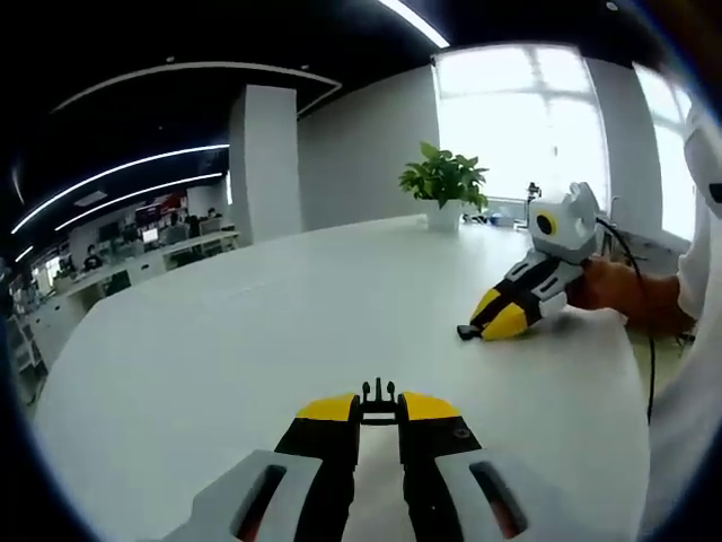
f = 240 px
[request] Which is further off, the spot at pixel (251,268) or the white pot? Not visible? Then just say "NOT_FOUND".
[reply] I'd go with the white pot.
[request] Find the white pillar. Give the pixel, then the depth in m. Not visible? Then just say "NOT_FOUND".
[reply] (266,158), 2.378 meters
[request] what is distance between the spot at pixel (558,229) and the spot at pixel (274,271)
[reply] That's roughly 0.511 meters.
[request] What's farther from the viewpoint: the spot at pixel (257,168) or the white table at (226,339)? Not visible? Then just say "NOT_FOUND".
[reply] It's the spot at pixel (257,168).
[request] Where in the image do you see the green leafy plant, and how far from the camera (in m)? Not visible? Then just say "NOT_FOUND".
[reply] (447,176), 0.801 meters
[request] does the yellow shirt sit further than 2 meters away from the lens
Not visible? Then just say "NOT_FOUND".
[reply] NOT_FOUND
